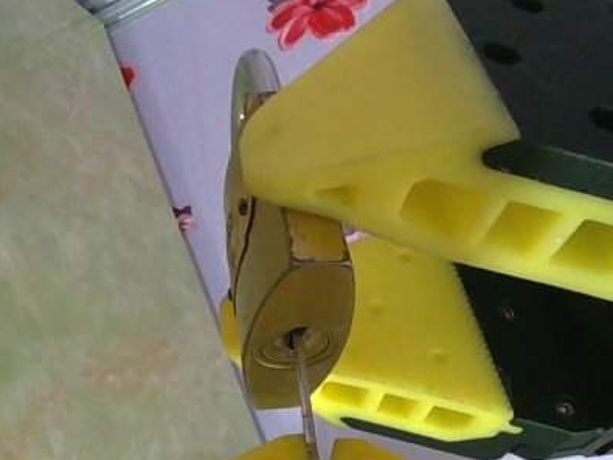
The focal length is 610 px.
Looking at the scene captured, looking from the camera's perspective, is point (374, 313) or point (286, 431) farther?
point (286, 431)

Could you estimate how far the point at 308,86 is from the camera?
94 mm

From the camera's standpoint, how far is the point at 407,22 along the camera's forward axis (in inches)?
3.61

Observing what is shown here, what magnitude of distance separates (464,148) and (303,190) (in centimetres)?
2.3

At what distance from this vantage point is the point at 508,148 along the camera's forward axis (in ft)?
0.247

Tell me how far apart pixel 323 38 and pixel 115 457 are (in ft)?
1.513

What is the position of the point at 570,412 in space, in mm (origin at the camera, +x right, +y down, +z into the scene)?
(58, 40, 131)

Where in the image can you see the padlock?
(286, 314)

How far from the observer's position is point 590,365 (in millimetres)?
133

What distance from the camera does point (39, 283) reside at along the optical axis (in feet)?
1.157

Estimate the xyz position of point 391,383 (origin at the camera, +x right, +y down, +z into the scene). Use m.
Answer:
(0.018, 0.032, 0.126)

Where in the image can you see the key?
[304, 401]

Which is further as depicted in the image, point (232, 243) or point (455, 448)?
point (455, 448)

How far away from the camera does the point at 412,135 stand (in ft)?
0.262

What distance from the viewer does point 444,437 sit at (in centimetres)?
13.8

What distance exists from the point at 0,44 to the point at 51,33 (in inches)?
3.82

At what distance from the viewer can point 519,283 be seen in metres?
0.150

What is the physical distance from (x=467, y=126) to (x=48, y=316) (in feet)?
1.063

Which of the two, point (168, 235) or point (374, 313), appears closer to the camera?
point (374, 313)
